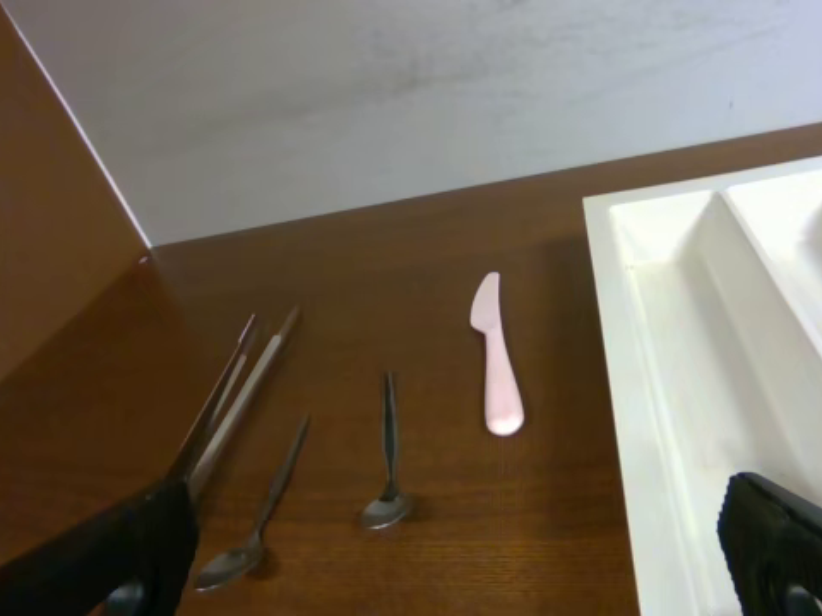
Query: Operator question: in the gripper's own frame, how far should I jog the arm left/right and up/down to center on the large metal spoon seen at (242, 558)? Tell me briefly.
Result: You'd move 11.2 centimetres to the left and 16.7 centimetres down.
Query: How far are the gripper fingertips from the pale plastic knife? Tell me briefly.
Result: Roughly 22.4 centimetres.
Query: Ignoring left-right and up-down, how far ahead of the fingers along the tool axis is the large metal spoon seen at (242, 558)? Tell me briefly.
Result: Approx. 12.7 centimetres.
